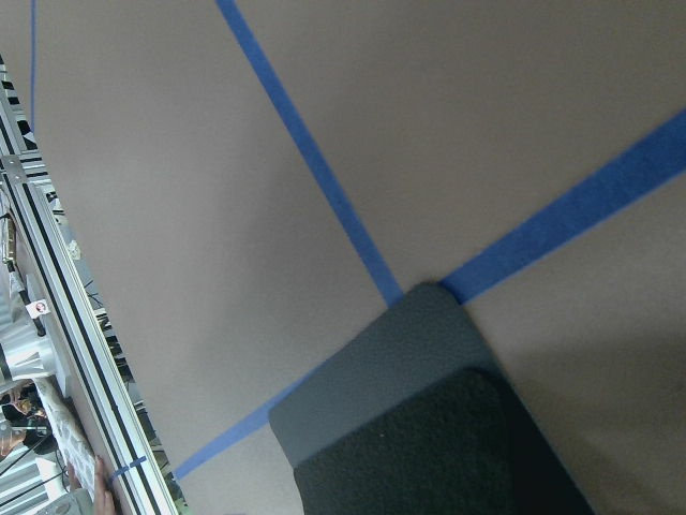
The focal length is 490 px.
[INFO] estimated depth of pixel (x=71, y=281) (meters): 1.040
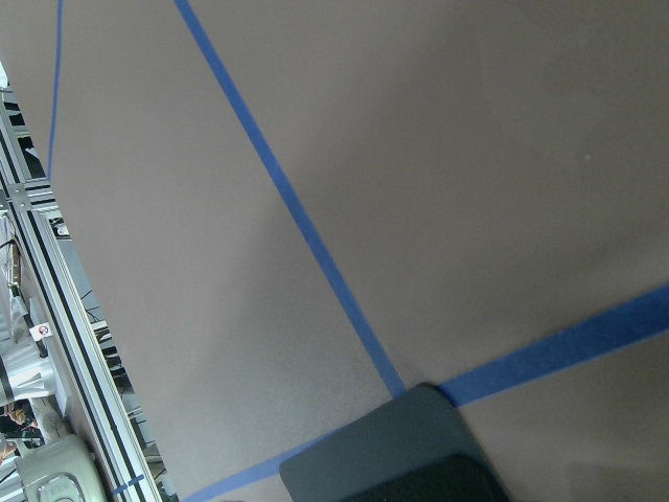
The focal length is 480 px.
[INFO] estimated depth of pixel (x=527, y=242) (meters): 0.144
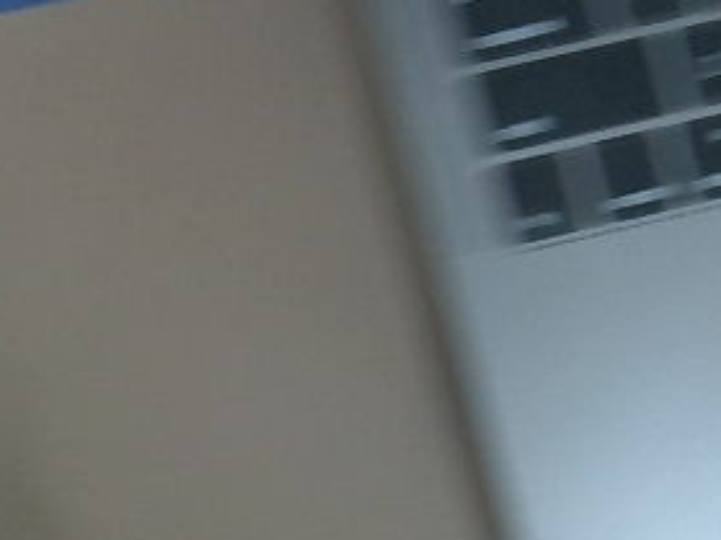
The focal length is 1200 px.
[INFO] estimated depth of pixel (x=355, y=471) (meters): 0.248
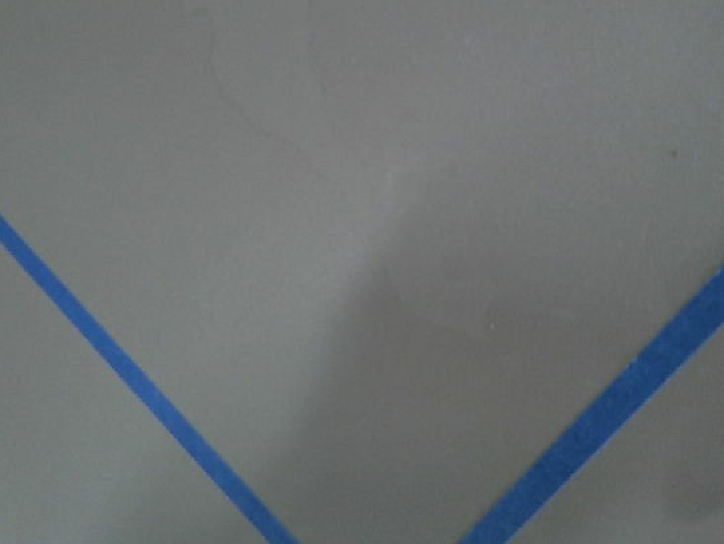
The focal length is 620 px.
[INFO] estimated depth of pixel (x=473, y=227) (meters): 0.191
